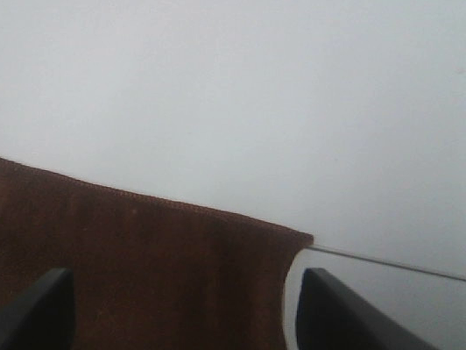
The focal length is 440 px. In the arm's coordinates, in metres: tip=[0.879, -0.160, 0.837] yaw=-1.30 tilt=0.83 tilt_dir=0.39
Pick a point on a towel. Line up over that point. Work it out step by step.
Towel: at (99, 272)
Spot straight below the gripper: (207, 343)
Gap right in the image ≈ -0.052 m
Gap up in the image ≈ 0.033 m
Image right, in the arm's axes = (cos(yaw), sin(yaw)) = (cos(-1.30), sin(-1.30)) = (0.267, -0.964)
Image up, in the arm's axes = (-sin(yaw), cos(yaw)) = (0.964, 0.267)
Move = gap right * image right + gap up * image up = -0.052 * (0.267, -0.964) + 0.033 * (0.964, 0.267) = (0.018, 0.059) m
Target = tip + move = (0.879, -0.160) + (0.018, 0.059) = (0.897, -0.101) m
Distance to move = sqrt(0.018^2 + 0.059^2) = 0.062 m
Lined up before moving (within 0.02 m)? 0.062 >= 0.02, so no
